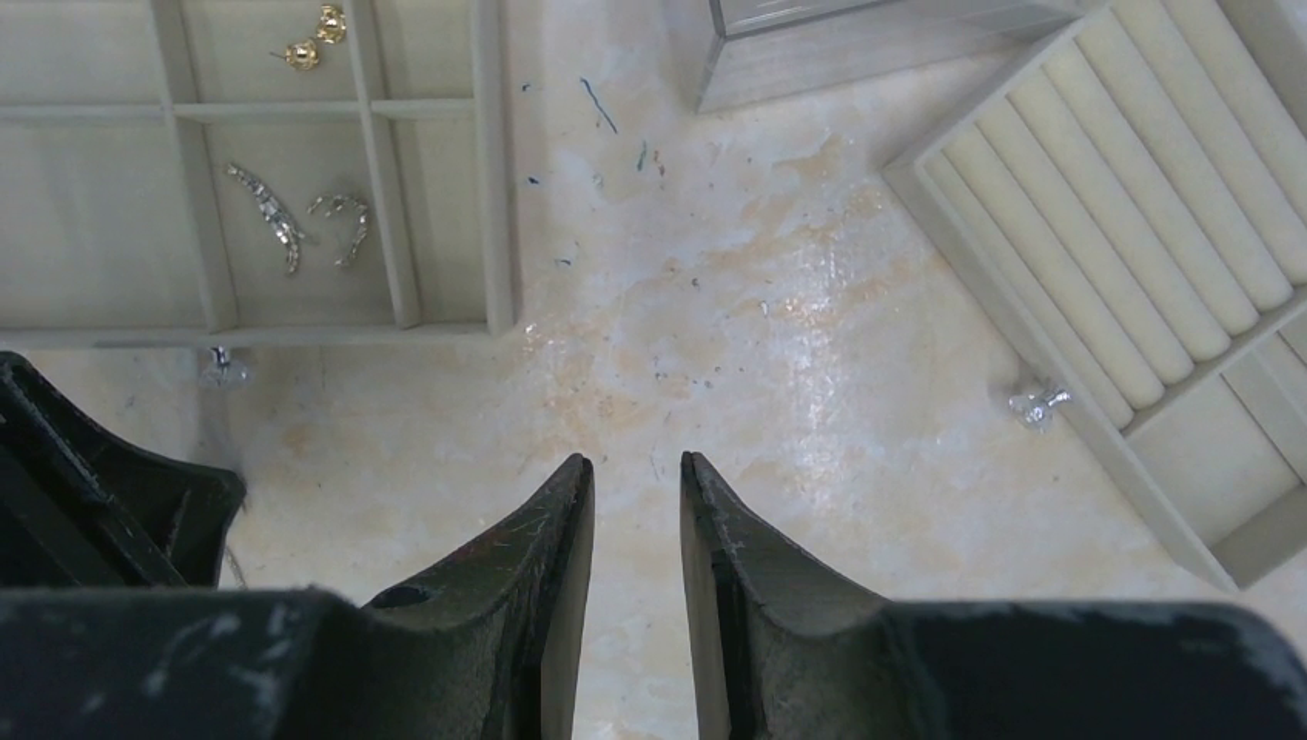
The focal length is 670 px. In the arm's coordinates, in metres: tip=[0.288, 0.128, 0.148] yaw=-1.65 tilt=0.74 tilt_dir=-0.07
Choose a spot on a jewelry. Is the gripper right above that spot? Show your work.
Jewelry: pixel (338, 201)
Going straight down, the gripper lands at: (645, 381)
Error right in the image ~ -0.122 m
Error up in the image ~ 0.074 m
Image right, in the arm's axes = (cos(yaw), sin(yaw)) = (cos(-1.65), sin(-1.65)) = (-0.079, -0.997)
Image up, in the arm's axes = (-sin(yaw), cos(yaw)) = (0.997, -0.079)
Move = error right * image right + error up * image up = -0.122 * (-0.079, -0.997) + 0.074 * (0.997, -0.079) = (0.083, 0.116) m
New position = tip + move = (0.288, 0.128) + (0.083, 0.116) = (0.371, 0.244) m
Distance to move = sqrt(0.083**2 + 0.116**2) = 0.143 m
Lined up (within 0.02 m)? 0.143 >= 0.02, so no
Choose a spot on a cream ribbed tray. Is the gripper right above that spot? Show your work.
Cream ribbed tray: pixel (1104, 188)
Going straight down, the gripper lands at: (645, 381)
Error right in the image ~ 0.175 m
Error up in the image ~ 0.078 m
Image right, in the arm's axes = (cos(yaw), sin(yaw)) = (cos(-1.65), sin(-1.65)) = (-0.079, -0.997)
Image up, in the arm's axes = (-sin(yaw), cos(yaw)) = (0.997, -0.079)
Move = error right * image right + error up * image up = 0.175 * (-0.079, -0.997) + 0.078 * (0.997, -0.079) = (0.064, -0.181) m
New position = tip + move = (0.288, 0.128) + (0.064, -0.181) = (0.352, -0.053) m
Distance to move = sqrt(0.064**2 + (-0.181)**2) = 0.192 m
Lined up (within 0.02 m)? 0.192 >= 0.02, so no
